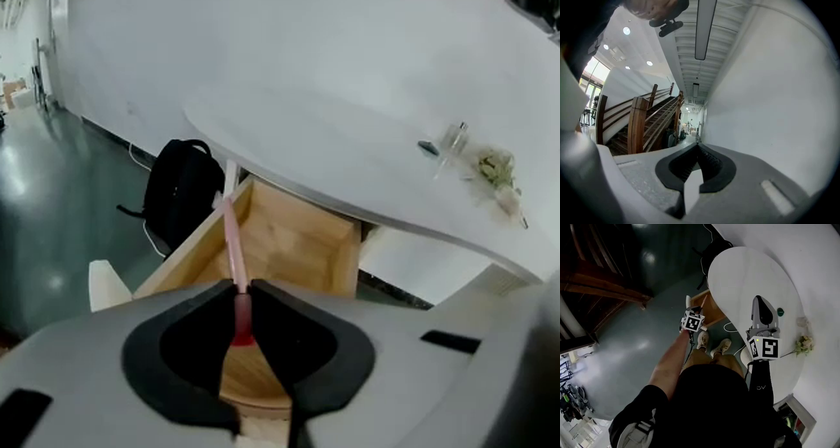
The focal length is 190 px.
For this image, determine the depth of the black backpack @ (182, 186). 69.7 centimetres.
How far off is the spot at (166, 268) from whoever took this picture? 20.6 centimetres.
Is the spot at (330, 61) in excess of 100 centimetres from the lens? No.
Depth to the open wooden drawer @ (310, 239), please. 42.5 centimetres.
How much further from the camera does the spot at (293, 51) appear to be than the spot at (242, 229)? 11.5 centimetres.
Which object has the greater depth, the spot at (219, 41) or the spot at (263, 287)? The spot at (219, 41).
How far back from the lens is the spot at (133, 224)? 92.9 centimetres.
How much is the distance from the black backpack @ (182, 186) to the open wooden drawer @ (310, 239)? 55.3 centimetres.
